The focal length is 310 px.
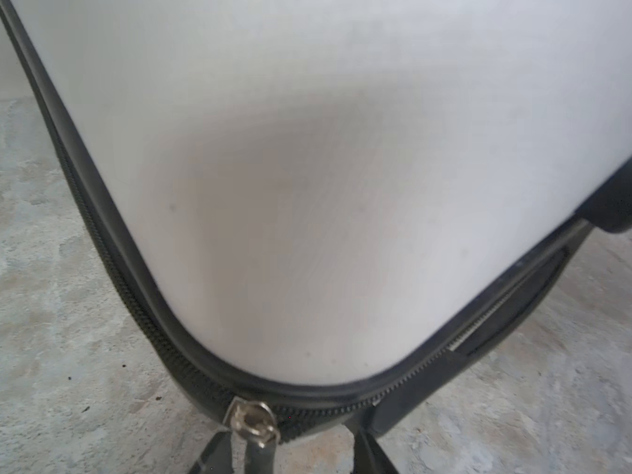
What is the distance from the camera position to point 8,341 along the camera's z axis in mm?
179

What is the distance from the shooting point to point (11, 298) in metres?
0.20

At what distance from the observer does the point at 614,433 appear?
0.667 ft

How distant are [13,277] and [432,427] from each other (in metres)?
0.30

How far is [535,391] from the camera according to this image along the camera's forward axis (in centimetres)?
21.3

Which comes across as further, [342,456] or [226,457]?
[342,456]

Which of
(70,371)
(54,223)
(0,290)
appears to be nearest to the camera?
(70,371)

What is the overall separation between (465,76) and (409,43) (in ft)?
0.03

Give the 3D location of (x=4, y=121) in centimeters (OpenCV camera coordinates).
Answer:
(-33.9, -11.8, 32.8)

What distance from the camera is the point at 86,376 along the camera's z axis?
17.3cm

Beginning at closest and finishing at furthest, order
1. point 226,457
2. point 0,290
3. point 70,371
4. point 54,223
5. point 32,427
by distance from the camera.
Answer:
point 226,457 < point 32,427 < point 70,371 < point 0,290 < point 54,223

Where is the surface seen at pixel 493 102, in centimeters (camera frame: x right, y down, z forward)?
(2.8, -2.0, 5.4)

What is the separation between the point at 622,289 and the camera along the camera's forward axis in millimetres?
292

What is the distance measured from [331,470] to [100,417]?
131 millimetres

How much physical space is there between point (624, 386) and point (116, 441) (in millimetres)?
331

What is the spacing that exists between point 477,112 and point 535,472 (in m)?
0.22

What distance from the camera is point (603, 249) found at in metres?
0.33

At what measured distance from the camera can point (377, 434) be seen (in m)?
0.13

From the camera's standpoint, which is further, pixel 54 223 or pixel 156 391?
pixel 54 223

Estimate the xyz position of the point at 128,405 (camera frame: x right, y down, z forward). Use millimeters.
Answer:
(-108, 91, 166)

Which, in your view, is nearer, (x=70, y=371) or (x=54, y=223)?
(x=70, y=371)

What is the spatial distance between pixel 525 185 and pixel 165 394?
195 millimetres

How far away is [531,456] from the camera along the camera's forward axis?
0.606 feet
